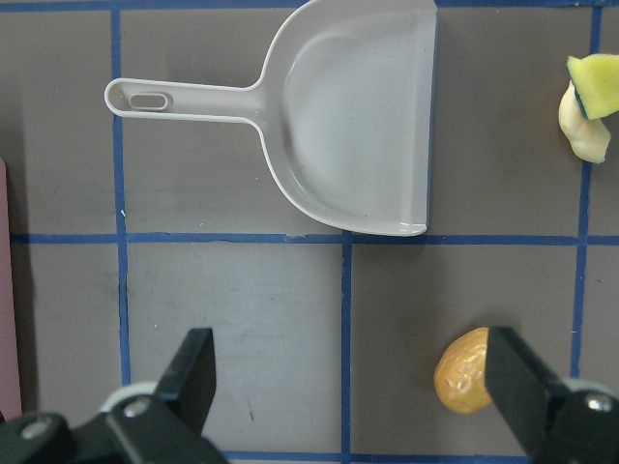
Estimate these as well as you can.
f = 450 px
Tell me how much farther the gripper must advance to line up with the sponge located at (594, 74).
Approximately 0.273 m.
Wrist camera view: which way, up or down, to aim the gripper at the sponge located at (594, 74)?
I'd say up.
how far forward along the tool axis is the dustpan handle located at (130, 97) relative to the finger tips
0.247 m along the approach axis.
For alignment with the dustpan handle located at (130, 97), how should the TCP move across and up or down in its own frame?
Go 0.176 m to the left and 0.103 m up.
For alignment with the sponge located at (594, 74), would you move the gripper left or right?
For the sponge located at (594, 74), it's right.
